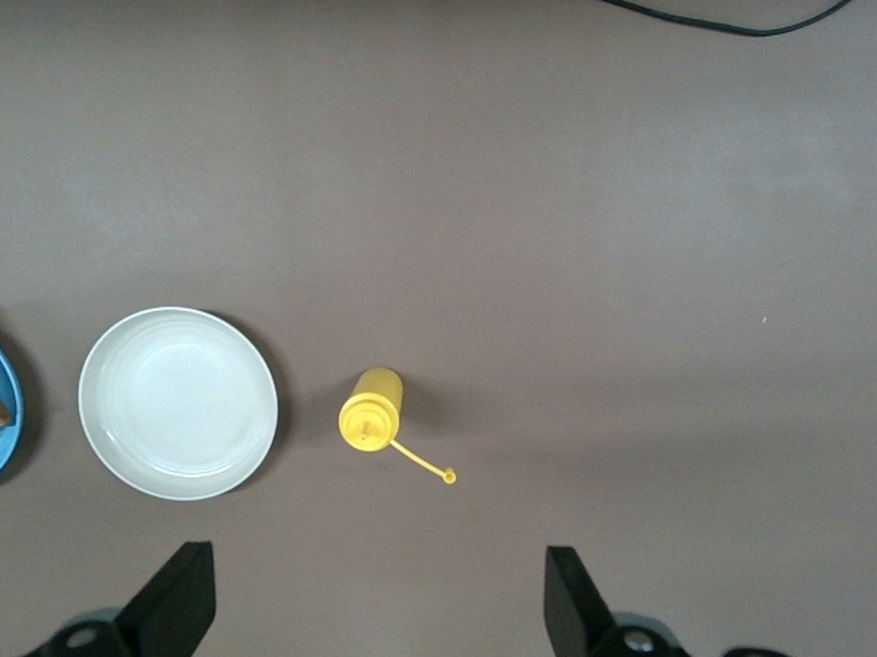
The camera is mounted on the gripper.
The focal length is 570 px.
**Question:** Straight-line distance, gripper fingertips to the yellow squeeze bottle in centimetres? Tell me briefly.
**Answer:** That's about 27.5 cm.

